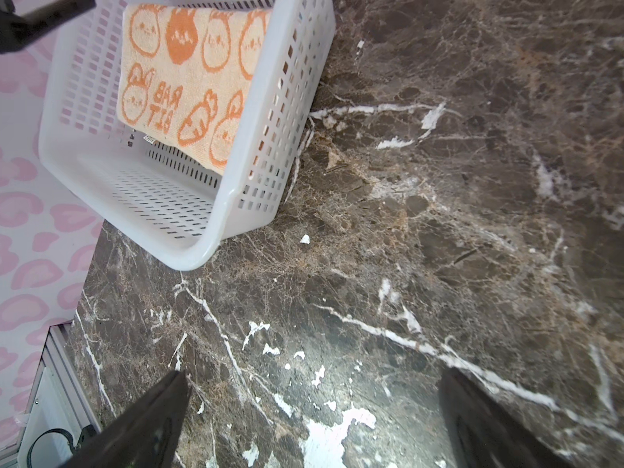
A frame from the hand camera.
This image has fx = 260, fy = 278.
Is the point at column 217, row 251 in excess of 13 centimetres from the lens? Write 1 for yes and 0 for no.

1

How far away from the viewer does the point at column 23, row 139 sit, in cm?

approximately 38.6 centimetres

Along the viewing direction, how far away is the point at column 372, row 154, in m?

approximately 0.226 metres

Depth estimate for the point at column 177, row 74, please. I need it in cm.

approximately 28.4 centimetres

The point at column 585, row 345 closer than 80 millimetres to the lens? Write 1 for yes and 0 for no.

0

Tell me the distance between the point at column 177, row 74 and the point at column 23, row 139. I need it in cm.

approximately 29.9 centimetres

